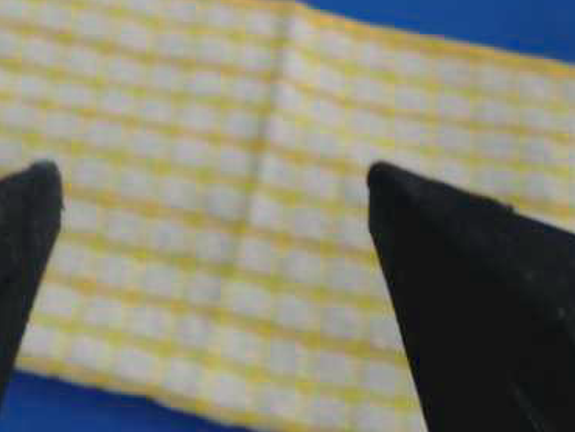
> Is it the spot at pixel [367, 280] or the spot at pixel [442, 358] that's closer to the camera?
the spot at pixel [442, 358]
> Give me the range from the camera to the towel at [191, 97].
31.6 centimetres
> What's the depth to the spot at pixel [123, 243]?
29.5 centimetres
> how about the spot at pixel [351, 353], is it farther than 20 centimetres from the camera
yes
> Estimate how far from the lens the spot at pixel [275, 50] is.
32.5 centimetres
